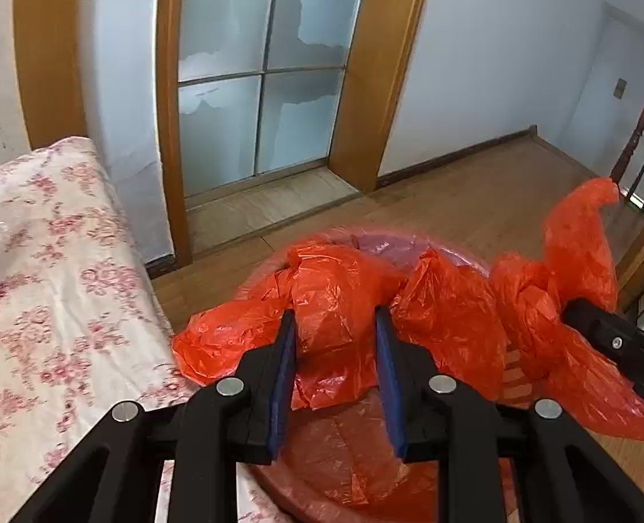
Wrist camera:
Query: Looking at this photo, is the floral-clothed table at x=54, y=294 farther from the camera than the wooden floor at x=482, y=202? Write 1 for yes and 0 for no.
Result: 0
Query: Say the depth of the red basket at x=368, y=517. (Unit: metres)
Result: 0.16
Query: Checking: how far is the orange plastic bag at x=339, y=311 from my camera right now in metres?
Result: 0.12
